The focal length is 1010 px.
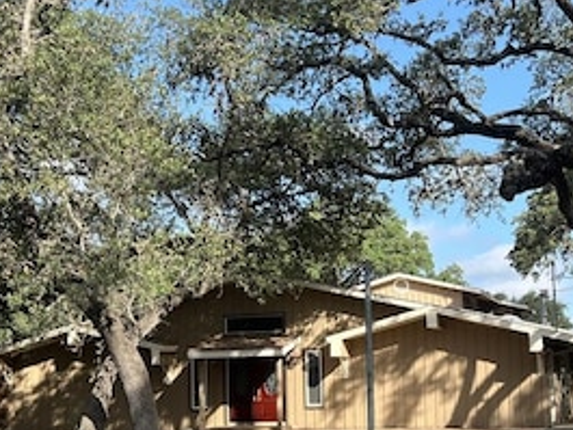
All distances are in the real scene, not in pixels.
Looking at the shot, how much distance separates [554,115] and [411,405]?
36.5 ft

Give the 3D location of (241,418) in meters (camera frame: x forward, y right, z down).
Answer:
(30.40, -1.38, 6.18)

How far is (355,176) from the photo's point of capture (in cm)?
2179

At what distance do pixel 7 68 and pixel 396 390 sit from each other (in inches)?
626

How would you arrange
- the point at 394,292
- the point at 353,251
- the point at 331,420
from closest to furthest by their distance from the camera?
the point at 353,251 < the point at 331,420 < the point at 394,292

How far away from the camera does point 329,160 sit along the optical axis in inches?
799

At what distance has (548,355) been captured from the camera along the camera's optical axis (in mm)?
28747

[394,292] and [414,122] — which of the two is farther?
[394,292]

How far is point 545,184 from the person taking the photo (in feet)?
72.3

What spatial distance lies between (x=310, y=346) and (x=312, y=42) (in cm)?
1220

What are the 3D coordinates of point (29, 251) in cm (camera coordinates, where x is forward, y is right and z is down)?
(1928, -487, 71)

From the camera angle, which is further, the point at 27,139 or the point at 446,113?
the point at 446,113

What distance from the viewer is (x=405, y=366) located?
95.2ft

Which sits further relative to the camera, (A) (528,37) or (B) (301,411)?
(B) (301,411)

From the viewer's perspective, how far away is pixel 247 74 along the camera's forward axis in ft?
63.4

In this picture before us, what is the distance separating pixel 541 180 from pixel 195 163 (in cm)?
711

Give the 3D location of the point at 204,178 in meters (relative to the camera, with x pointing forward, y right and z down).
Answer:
(19.98, -1.61, -0.71)

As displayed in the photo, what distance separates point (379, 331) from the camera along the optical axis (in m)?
28.9

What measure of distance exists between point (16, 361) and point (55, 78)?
1758 cm

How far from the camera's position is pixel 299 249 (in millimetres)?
22643

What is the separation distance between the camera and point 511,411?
27.8 m

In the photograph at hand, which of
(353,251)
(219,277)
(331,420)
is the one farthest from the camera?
(331,420)

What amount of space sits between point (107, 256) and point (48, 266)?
1.07 metres
